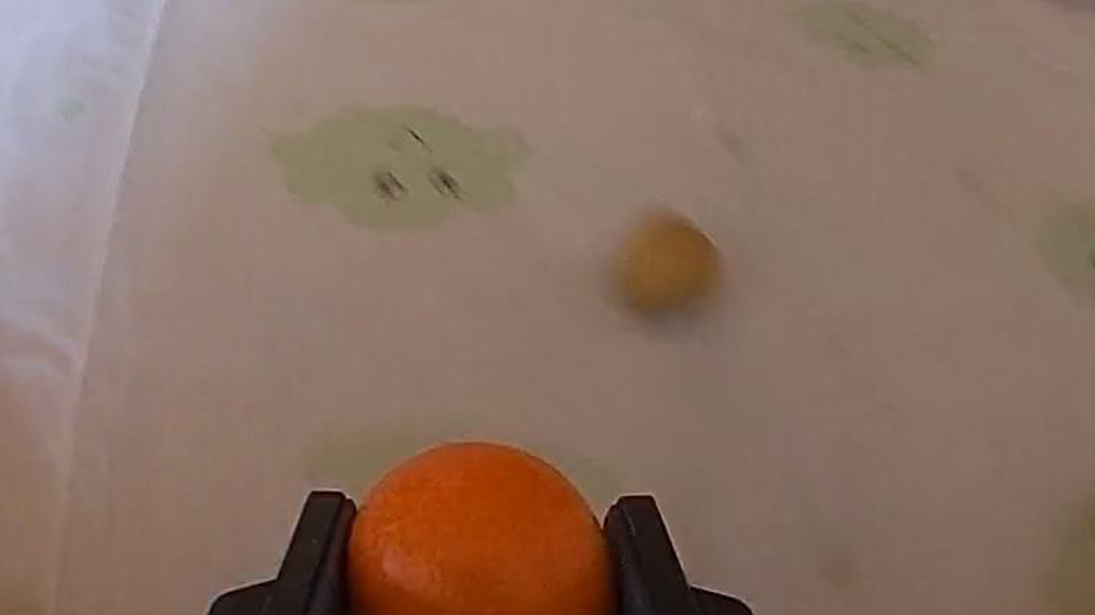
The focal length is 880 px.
- Does the small tan fruit @ (670, 265) stretch wider than 10 mm?
(A) No (B) Yes
- B
- camera to the small tan fruit @ (670, 265) distance pls
(A) 206 mm (B) 133 mm
- A
- The small tan fruit @ (670, 265) is how far from the round orange fruit @ (480, 564)?
(A) 61 mm (B) 125 mm
- B
- Seen from the camera, which is farther off, the round orange fruit @ (480, 564) or the cloud-print white counter cloth @ (137, 195)?
(A) the round orange fruit (B) the cloud-print white counter cloth
- B
